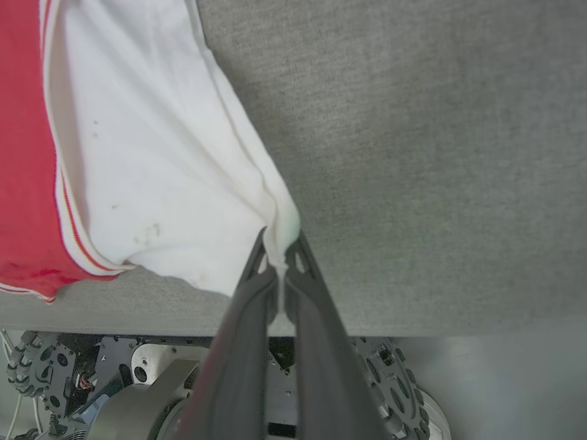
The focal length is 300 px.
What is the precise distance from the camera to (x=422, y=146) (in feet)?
0.363

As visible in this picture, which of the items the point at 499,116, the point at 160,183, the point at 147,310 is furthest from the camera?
the point at 147,310

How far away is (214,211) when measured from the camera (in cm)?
12.0

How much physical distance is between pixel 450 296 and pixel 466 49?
92 millimetres

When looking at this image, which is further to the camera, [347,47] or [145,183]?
[145,183]

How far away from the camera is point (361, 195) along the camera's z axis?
120 mm

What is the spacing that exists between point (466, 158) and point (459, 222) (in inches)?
0.94

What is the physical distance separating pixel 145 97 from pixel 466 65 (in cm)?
11.9

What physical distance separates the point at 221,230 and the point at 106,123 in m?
0.069

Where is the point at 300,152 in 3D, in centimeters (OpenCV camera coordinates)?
(0.3, -2.8, 12.0)

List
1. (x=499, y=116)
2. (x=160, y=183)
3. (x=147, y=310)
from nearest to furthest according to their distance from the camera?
1. (x=499, y=116)
2. (x=160, y=183)
3. (x=147, y=310)

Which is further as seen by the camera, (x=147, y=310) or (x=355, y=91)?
(x=147, y=310)

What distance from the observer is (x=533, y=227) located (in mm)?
112

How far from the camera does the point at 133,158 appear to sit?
125 millimetres

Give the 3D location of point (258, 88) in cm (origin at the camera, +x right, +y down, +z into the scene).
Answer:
(-1.4, -5.2, 11.6)

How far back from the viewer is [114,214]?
134mm

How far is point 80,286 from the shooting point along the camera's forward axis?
172 mm

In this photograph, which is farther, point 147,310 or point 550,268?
point 147,310

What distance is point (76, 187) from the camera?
133mm

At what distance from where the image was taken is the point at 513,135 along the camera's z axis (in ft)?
0.342

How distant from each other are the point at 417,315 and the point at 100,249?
15.0 cm

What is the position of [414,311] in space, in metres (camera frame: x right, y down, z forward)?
(0.051, 0.039, 0.130)
